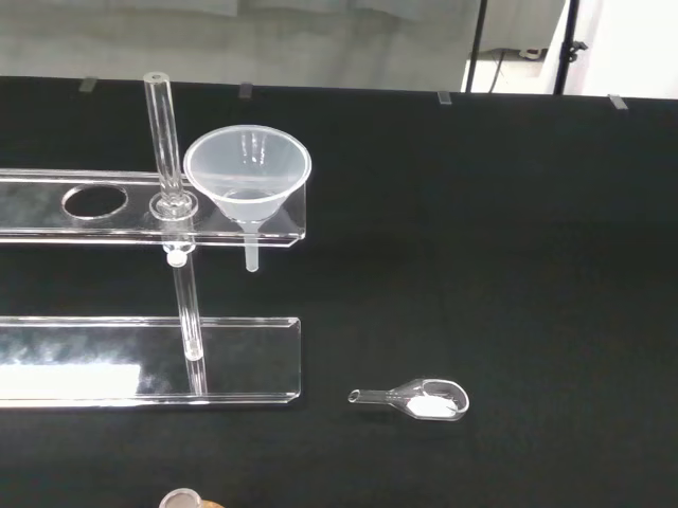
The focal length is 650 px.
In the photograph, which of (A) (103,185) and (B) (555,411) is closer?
(A) (103,185)

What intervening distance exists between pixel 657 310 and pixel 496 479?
29.6 cm

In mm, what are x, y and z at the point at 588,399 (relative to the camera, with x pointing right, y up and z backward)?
(230, -135, -608)

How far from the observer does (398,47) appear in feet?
4.600

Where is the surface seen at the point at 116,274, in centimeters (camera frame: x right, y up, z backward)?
(-23.8, -2.1, -68.7)

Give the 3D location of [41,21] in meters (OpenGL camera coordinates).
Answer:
(-0.613, 0.478, -1.334)

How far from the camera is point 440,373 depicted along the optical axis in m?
0.619

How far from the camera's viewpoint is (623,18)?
129.2 cm

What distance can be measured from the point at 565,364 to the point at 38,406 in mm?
486

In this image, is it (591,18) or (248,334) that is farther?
(591,18)

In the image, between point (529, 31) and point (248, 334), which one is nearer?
point (248, 334)

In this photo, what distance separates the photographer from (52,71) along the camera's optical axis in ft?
4.627

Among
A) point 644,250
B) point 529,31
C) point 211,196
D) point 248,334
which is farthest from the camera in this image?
point 529,31

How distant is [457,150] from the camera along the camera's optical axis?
3.003ft

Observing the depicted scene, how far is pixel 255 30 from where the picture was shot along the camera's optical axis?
1.365m

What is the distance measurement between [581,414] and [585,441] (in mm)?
29

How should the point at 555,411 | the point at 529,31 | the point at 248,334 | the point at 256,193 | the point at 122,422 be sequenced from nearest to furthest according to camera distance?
1. the point at 256,193
2. the point at 122,422
3. the point at 555,411
4. the point at 248,334
5. the point at 529,31

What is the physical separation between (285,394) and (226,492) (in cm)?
10.3

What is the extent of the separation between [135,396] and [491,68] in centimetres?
245.0

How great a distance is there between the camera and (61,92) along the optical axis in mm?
958

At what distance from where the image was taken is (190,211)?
0.483 meters

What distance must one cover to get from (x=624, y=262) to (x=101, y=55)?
44.77 inches

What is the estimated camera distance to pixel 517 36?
263.5cm
